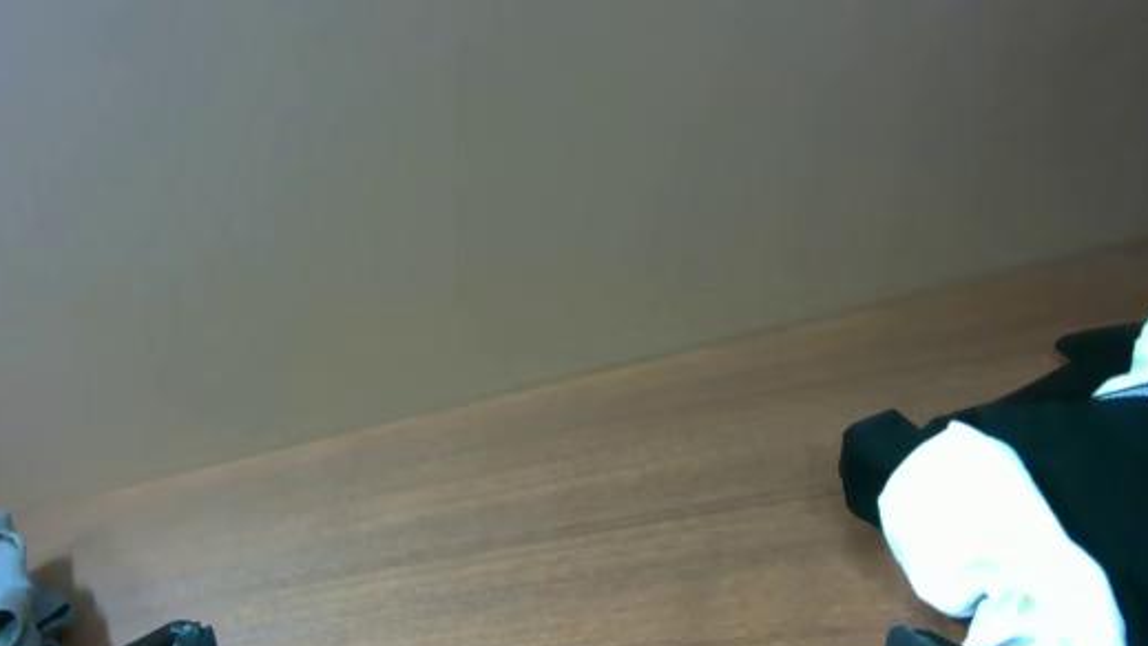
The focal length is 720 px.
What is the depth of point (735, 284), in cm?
58.5
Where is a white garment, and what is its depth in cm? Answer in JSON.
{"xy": [996, 567], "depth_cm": 28.3}
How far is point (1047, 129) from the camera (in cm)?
50.3
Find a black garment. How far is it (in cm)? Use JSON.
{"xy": [1144, 465], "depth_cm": 32.0}
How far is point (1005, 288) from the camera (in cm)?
53.5
